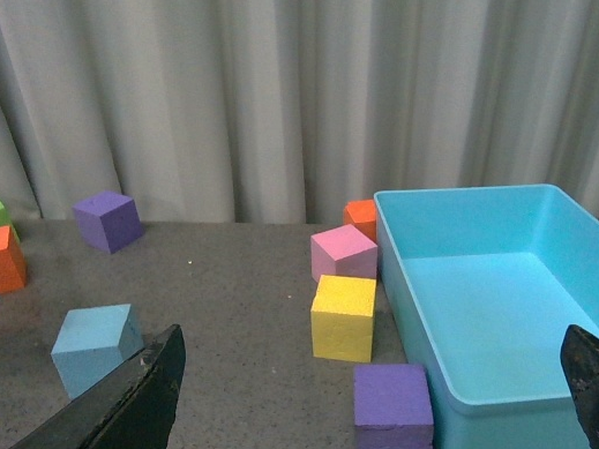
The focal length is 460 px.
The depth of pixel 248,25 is 0.603 m.
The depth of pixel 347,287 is 0.473 m.
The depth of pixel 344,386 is 0.440 m.
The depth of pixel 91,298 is 0.582 m.
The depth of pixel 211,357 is 0.484 m.
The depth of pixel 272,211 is 0.727 m.
